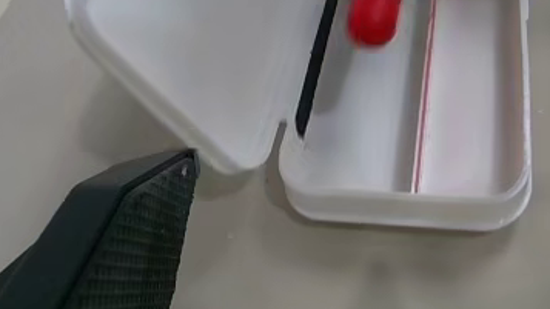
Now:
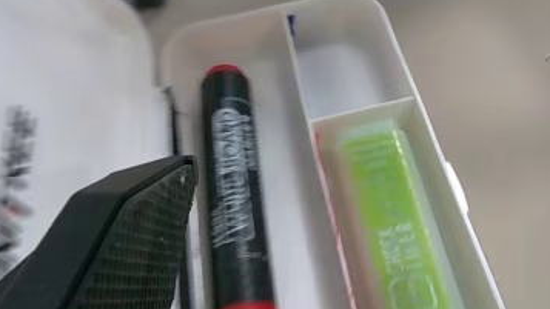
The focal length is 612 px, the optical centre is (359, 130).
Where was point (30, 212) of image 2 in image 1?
out of view
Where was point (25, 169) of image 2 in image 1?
out of view
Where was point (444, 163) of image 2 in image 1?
out of view
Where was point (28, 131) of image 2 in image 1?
out of view
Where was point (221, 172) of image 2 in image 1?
out of view
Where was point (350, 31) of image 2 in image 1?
out of view
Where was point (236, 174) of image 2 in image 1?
out of view
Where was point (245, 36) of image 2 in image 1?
out of view
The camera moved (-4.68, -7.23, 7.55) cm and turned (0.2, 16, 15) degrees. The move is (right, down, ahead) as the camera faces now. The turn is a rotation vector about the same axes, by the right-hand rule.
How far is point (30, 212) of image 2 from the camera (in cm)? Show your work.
Same point in image 1: out of view, so can't triangulate
Depth by eye: about 13.6 cm
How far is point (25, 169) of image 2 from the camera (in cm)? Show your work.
Same point in image 1: out of view, so can't triangulate
Depth by eye: about 14.0 cm
